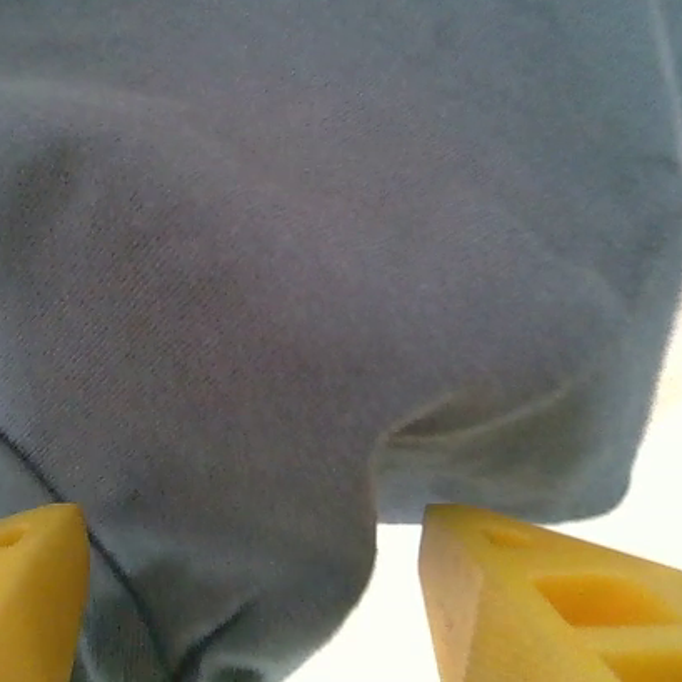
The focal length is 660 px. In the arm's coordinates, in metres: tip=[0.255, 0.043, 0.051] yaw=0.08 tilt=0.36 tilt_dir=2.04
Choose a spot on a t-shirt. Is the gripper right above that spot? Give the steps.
T-shirt: at (240, 219)
Spot straight below the gripper: (270, 478)
Error right in the picture ~ -0.006 m
Error up in the picture ~ 0.044 m
Picture right, in the arm's axes = (cos(yaw), sin(yaw)) = (cos(0.08), sin(0.08)) = (0.997, 0.080)
Picture up, in the arm's axes = (-sin(yaw), cos(yaw)) = (-0.080, 0.997)
Move = error right * picture right + error up * picture up = -0.006 * (0.997, 0.080) + 0.044 * (-0.080, 0.997) = (-0.010, 0.043) m
New position = tip + move = (0.255, 0.043) + (-0.010, 0.043) = (0.245, 0.086) m
Distance to move = sqrt((-0.010)**2 + 0.043**2) = 0.044 m
Lined up (within 0.02 m)? 0.044 >= 0.02, so no
